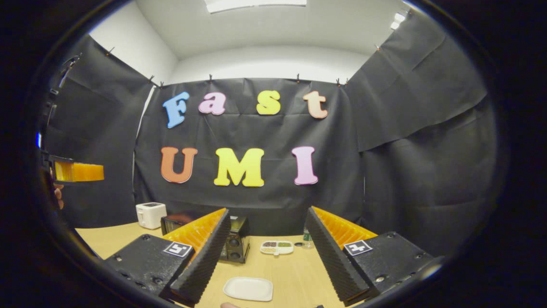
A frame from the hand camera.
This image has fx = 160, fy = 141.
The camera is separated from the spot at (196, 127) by 1123 mm.
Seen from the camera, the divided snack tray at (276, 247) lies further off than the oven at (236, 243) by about 161 mm.
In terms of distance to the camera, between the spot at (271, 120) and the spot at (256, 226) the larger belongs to the spot at (271, 120).
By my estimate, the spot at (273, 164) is 1085 mm from the camera.
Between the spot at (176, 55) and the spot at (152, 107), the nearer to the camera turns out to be the spot at (152, 107).
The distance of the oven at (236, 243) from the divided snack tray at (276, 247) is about 261 mm.
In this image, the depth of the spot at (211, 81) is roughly 1281 mm.
